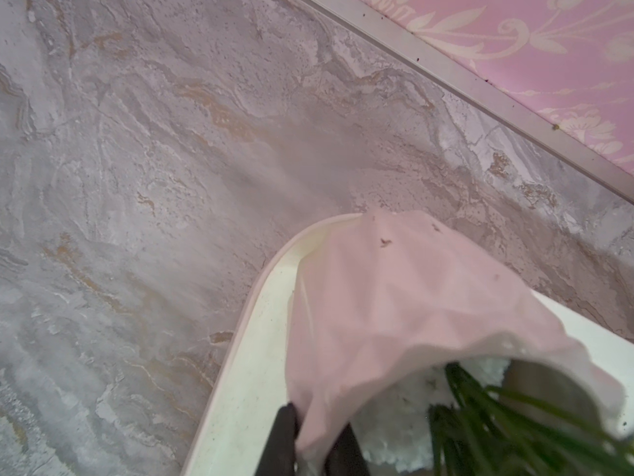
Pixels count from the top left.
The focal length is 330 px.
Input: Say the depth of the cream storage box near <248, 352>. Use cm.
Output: 19.6 centimeters from the camera.
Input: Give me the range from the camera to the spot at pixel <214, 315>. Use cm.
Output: Depth: 19.6 centimeters.
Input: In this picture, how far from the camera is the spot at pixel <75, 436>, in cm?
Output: Close to 17.4 centimeters.
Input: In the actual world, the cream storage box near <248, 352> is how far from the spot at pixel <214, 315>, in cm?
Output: ~2.9 centimeters
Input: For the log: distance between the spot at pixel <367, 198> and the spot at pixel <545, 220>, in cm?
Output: It comes to 15.7 centimeters.
